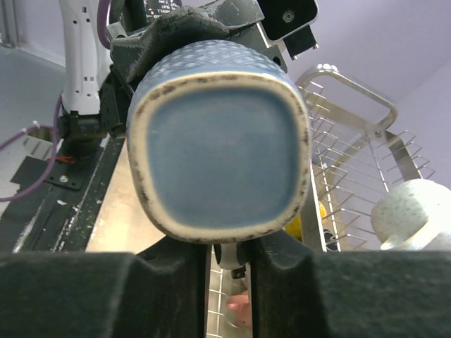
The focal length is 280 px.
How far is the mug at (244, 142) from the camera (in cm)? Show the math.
Actual size ≈ 4.8 cm
Opposite edges: (127, 142), (310, 142)
Size in the image = 310 - 127 = 183 px
Distance = focal length × actual size / size in the image = 280 × 4.8 / 183 = 7.3 cm
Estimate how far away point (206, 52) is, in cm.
8.3
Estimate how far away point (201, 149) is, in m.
0.073
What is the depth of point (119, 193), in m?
0.607
